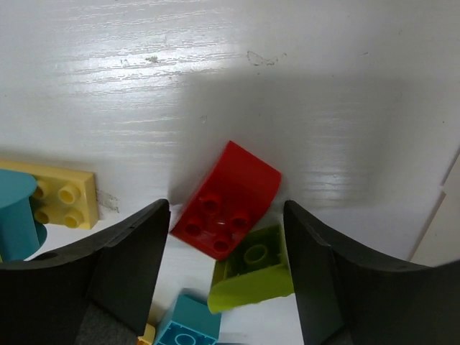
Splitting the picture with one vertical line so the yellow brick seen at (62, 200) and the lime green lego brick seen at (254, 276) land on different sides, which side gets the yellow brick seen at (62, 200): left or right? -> Left.
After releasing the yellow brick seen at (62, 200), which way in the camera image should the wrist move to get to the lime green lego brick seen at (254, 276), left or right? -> Right.
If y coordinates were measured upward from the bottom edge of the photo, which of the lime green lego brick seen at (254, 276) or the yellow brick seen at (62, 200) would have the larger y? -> The yellow brick.
